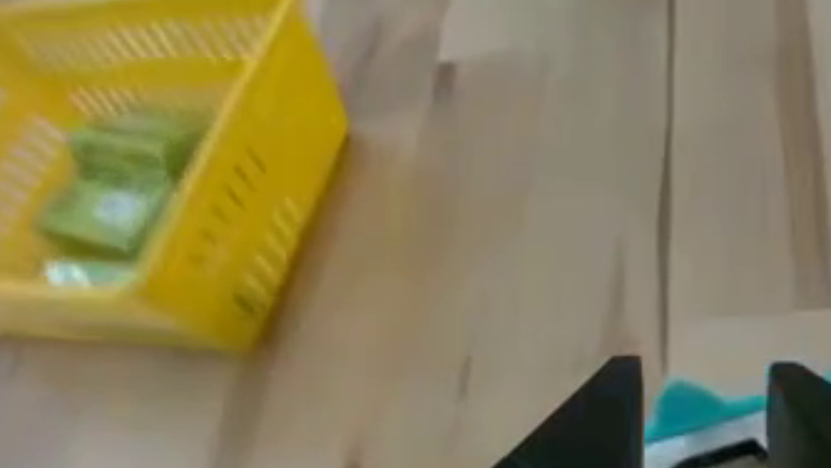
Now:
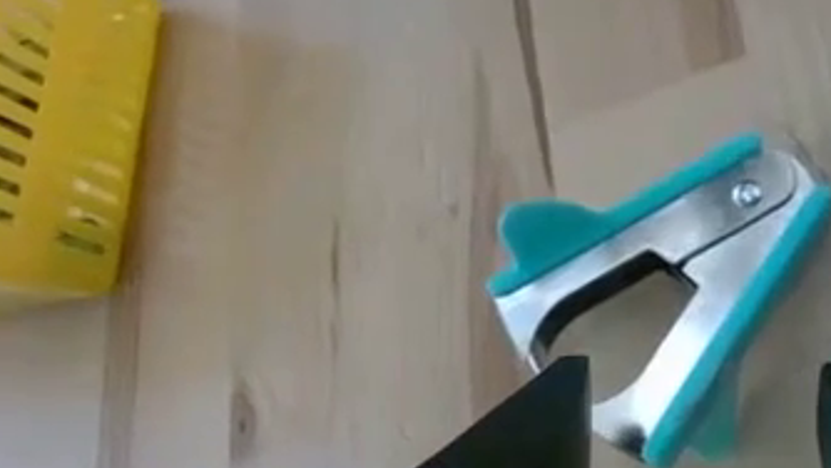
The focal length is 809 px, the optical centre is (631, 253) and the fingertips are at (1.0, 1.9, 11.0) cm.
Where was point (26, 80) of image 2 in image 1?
[256, 170]
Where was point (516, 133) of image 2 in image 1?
[642, 316]
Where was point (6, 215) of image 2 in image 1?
[210, 272]
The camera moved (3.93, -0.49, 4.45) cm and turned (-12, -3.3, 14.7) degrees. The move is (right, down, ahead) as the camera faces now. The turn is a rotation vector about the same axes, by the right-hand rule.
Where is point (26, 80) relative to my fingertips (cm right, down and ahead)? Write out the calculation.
Match in image 1: (256, 170)
Lens distortion: small
Corrected for the turn = (256, 170) rotated by (12, 3.3, -14.7) degrees = (270, 94)
Disparity in x = 270 − 26 = 244 px
Pixels from centre = 270 − 631 = -361 px
Depth = (focal length × move right − pixels from centre × move ahead) / disparity = (809 × 3.93 − (-361) × 4.45) / 244 = (3179.37 − (-1606.45)) / 244 = 4785.82 / 244 = 19.6 cm
Right of the camera ≈ -14.9 cm
Down from the camera ≈ -4.2 cm
From the fingertips = (right, down, depth) − fingertips = (-14.9, -4.2, 19.6) − (1.0, 1.9, 11.0) = (-15.9, -6.1, 8.6) cm
Between the fingers? no
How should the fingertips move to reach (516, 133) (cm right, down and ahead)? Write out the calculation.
Match in image 1: (642, 316)
Lens distortion: small
Corrected for the turn = (642, 316) rotated by (12, 3.3, -14.7) degrees = (683, 137)
Disparity in x = 683 − 516 = 167 px
Pixels from centre = 683 − 631 = 52 px
Depth = (focal length × move right − pixels from centre × move ahead) / disparity = (809 × 3.93 − 52 × 4.45) / 167 = (3179.37 − 231.4) / 167 = 2947.97 / 167 = 17.7 cm
Right of the camera = (x − centre x) × depth / focal length = (516 − 631) × 17.7 / 809 = -2.5 cm
Down from the camera = (y − centre y) × depth / focal length = (133 − 253) × 17.7 / 809 = -2.6 cm
From the fingertips = (right, down, depth) − fingertips = (-2.5, -2.6, 17.7) − (1.0, 1.9, 11.0) = (-3.5, -4.5, 6.7) cm
Between the fingers? no
